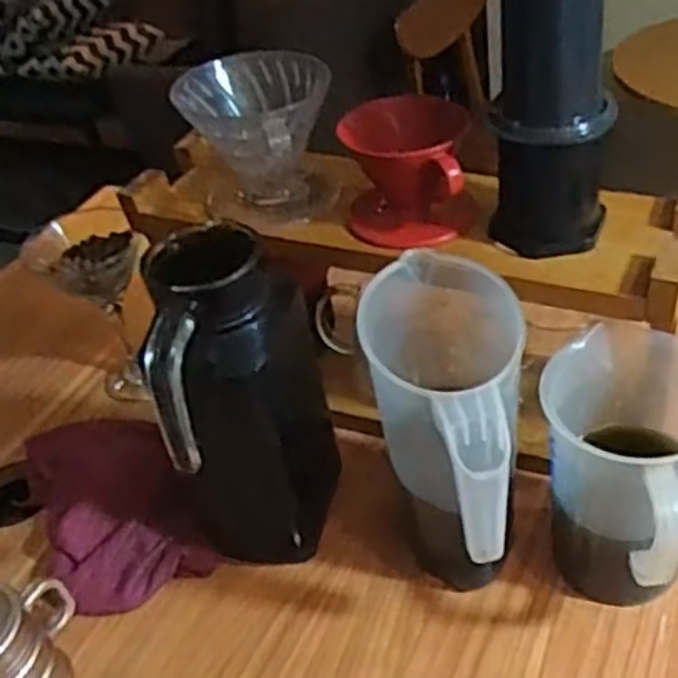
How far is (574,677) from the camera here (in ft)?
1.750

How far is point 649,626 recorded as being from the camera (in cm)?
55.0

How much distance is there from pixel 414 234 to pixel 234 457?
210 mm

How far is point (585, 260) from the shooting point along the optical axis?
57.4 centimetres

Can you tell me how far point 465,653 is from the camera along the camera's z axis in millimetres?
561

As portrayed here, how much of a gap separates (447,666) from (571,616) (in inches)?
3.81

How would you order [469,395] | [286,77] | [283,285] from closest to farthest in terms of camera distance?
[469,395], [283,285], [286,77]

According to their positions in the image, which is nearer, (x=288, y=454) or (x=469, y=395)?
(x=469, y=395)

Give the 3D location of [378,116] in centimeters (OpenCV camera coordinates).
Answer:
(3.1, -16.1, 62.5)

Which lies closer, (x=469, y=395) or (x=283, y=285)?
(x=469, y=395)

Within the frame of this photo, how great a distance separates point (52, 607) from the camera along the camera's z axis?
2.077 ft

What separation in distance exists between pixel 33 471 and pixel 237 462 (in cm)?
27.1

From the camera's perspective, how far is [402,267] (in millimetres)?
571

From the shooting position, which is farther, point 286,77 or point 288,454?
point 286,77

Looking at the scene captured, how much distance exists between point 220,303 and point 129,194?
0.214 meters

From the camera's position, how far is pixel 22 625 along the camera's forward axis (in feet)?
1.803

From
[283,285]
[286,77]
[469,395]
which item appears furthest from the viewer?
[286,77]

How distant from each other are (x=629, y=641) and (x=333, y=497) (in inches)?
10.16

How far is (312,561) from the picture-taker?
647 mm

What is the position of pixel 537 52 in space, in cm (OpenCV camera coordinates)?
(12.2, -17.3, 51.5)

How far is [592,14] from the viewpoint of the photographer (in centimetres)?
50.4

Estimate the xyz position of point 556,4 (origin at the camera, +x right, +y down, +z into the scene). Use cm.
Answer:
(12.9, -19.5, 49.7)

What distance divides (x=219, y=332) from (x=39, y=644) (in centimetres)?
24.4
